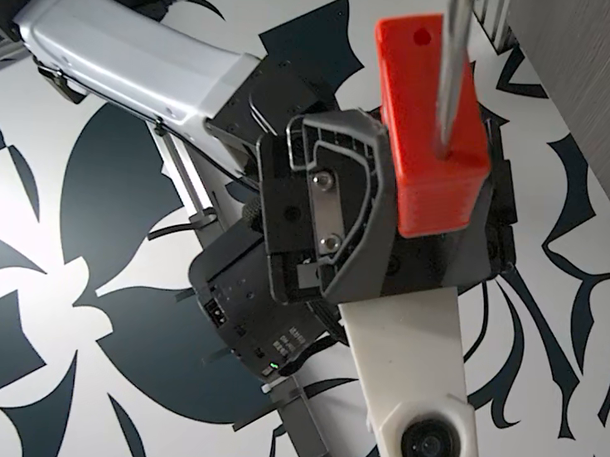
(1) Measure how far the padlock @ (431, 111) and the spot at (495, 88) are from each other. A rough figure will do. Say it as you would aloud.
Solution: Sixty-eight centimetres
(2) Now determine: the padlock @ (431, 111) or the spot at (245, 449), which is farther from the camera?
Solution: The spot at (245, 449)
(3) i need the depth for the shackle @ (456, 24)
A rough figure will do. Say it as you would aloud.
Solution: Nine centimetres
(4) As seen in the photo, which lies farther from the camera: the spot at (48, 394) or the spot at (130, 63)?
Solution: The spot at (48, 394)
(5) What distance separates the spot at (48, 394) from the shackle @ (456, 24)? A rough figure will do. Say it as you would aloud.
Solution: Seventy-six centimetres
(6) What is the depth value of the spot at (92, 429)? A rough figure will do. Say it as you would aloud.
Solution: Seventy-four centimetres
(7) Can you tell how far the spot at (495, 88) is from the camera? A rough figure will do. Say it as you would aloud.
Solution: Seventy-three centimetres
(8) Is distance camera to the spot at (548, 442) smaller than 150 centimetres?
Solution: Yes
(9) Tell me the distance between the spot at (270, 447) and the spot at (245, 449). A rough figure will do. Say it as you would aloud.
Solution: Three centimetres
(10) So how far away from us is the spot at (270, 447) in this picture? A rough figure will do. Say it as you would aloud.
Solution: Seventy centimetres
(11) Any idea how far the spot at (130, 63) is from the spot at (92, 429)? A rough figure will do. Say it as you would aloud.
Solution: Forty-eight centimetres
